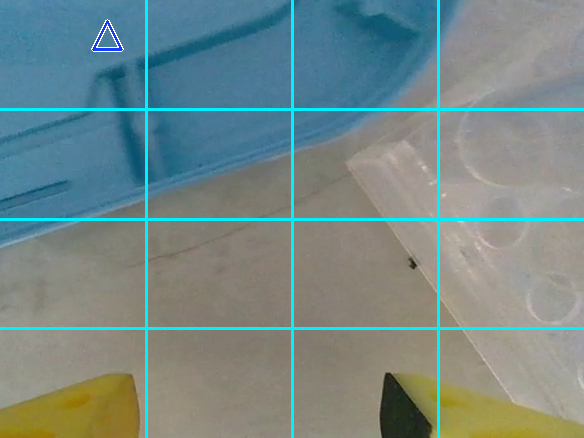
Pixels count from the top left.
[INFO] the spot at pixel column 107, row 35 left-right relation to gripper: left
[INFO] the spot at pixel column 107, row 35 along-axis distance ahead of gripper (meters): 0.036
